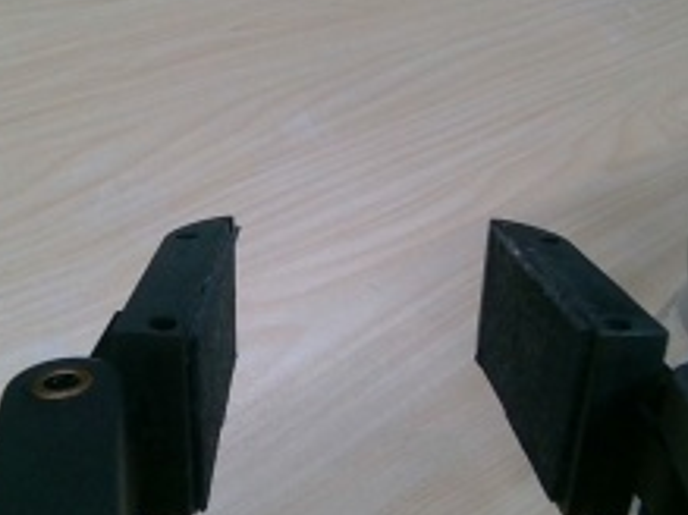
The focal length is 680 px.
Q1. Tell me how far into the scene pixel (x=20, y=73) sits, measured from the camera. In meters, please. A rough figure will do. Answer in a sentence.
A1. The depth of pixel (x=20, y=73) is 0.34 meters.

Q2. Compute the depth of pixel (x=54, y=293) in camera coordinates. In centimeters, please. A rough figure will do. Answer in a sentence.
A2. The distance between the lens and pixel (x=54, y=293) is 26 centimeters.

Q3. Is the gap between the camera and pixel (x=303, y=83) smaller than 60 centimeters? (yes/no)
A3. Yes

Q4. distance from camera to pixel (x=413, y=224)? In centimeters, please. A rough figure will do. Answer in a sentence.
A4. From the lens, pixel (x=413, y=224) is about 31 centimeters away.

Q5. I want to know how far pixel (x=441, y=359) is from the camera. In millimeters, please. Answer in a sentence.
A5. Pixel (x=441, y=359) lies at roughly 269 millimeters from the camera.

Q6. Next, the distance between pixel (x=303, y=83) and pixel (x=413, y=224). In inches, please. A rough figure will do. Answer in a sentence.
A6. Between pixel (x=303, y=83) and pixel (x=413, y=224), the distance is 4 inches.

